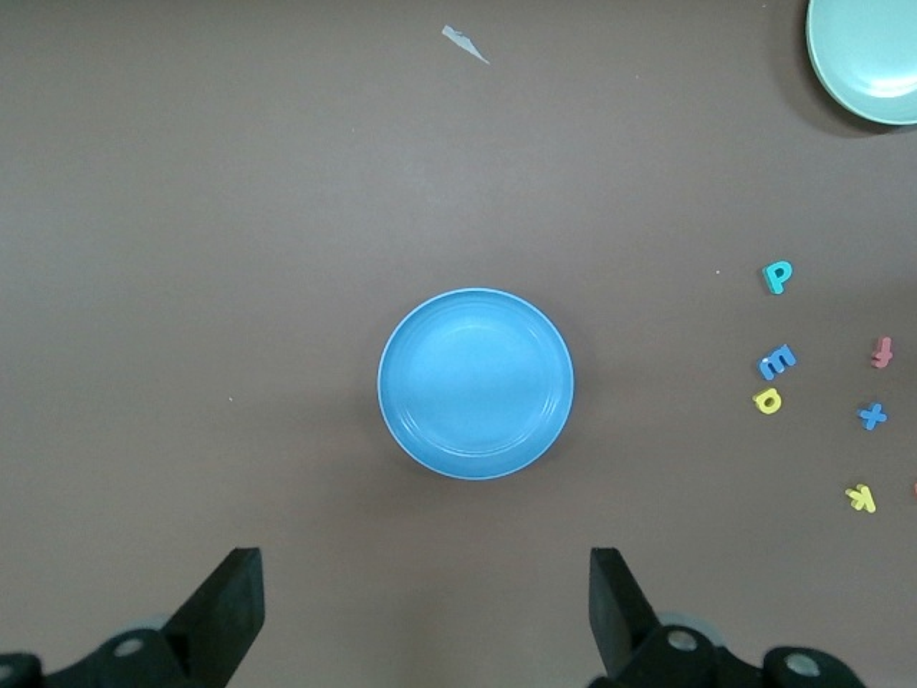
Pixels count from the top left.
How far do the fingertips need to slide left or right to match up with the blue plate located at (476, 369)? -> 2.3 cm to the right
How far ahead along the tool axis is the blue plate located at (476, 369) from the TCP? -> about 41.1 cm
